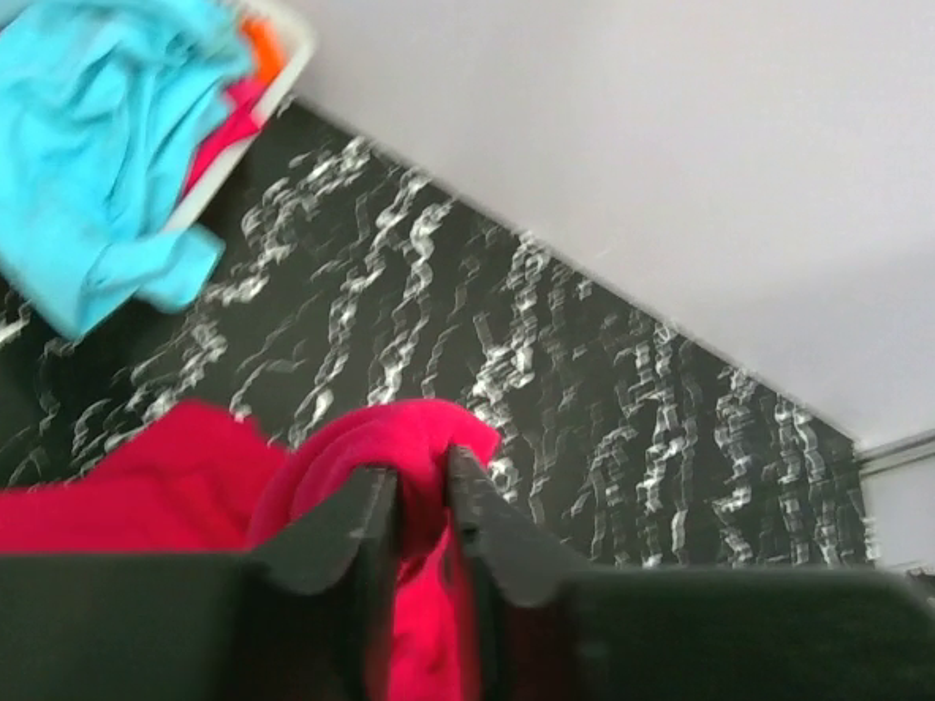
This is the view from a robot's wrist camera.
[request] Where does the red cloth at (181, 489) sit, left or right, with respect to the gripper?
[reply] Looks like left.
[request] What forward distance along the gripper's pointing direction separates the fingertips from the red cloth at (181, 489)? (Unit: inches)
[reply] Still 5.7 inches.
